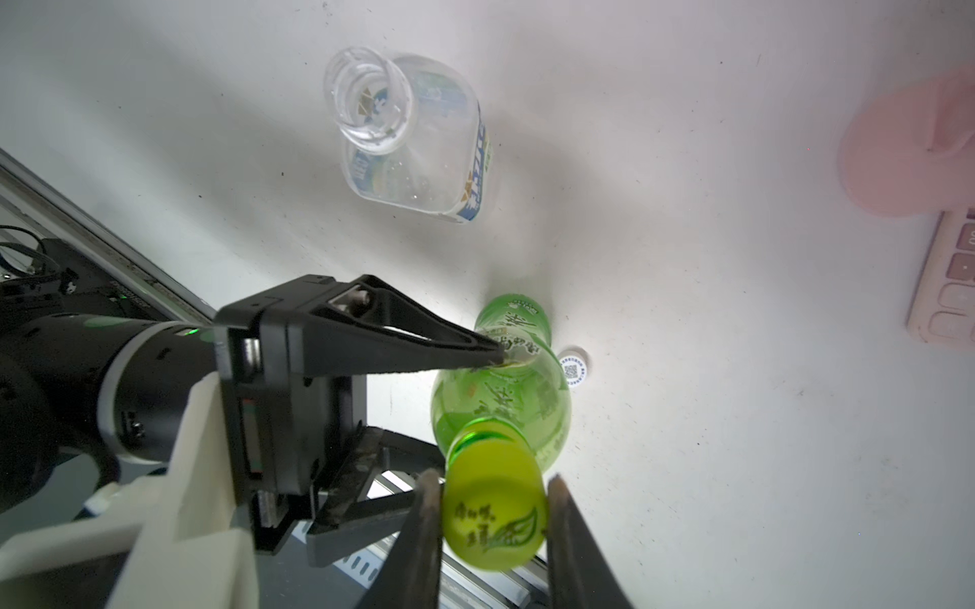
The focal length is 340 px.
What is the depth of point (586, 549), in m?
0.069
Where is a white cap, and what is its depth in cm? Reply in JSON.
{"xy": [574, 362], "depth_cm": 31.2}
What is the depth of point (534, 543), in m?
0.088
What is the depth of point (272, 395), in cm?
12.2
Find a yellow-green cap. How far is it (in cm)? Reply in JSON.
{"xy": [495, 504], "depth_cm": 8.6}
